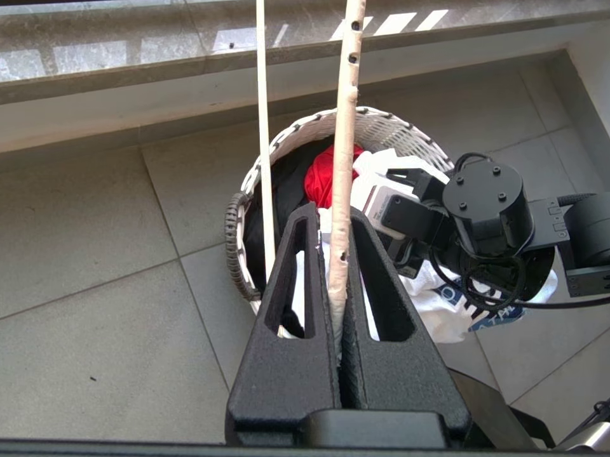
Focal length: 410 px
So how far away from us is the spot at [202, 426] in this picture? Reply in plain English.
The camera is 72.8 cm from the spot at [202, 426].
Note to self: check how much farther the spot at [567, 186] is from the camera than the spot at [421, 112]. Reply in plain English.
That's about 18.3 cm.
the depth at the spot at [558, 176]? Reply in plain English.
Depth: 130.0 cm.
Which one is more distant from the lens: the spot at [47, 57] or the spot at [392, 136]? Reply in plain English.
The spot at [392, 136], by depth.
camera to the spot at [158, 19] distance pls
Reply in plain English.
Estimated at 57.1 cm.
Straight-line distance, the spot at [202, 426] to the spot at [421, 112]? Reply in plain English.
Straight line: 92.3 cm.
